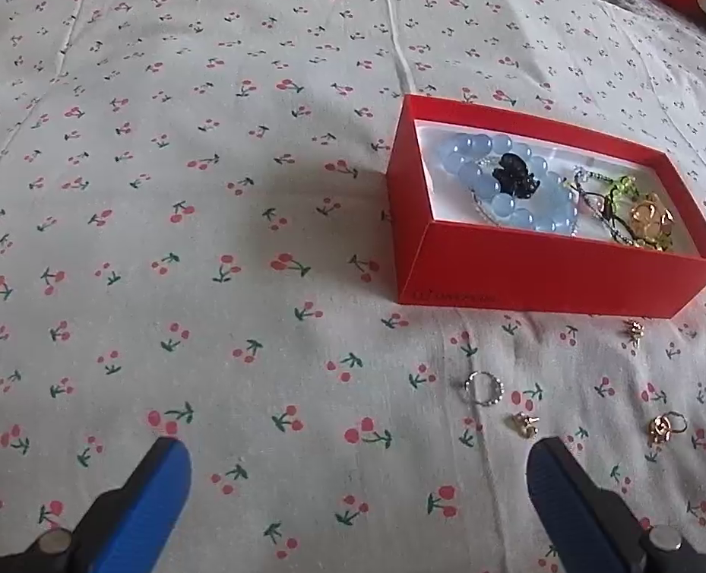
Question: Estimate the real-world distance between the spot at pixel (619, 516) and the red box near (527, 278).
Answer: The estimated distance from the red box near (527, 278) to the spot at pixel (619, 516) is 143 millimeters.

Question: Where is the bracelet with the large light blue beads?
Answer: It is inside the open box, towards the left end.

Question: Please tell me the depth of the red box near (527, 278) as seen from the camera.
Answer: From where the picture was taken, the red box near (527, 278) is about 203 millimeters away.

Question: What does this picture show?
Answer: An open red box of jewellery sits on a cherry-patterned cloth, with a few small pieces of jewellery lying in front of it.

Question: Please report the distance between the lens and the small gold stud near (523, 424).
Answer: Relative to the camera, the small gold stud near (523, 424) sits at a depth of 189 millimeters.

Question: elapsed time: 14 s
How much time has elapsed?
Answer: 14 seconds have elapsed.

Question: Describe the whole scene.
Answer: A pale cloth printed with small red cherries and green leaves covers the surface. On the right is an open red box with a white inside, holding beaded jewellery, and a silver-coloured ring and some small gold-coloured pieces lie on the cloth near it. Two blue and black gripper fingers reach in from the bottom edge.

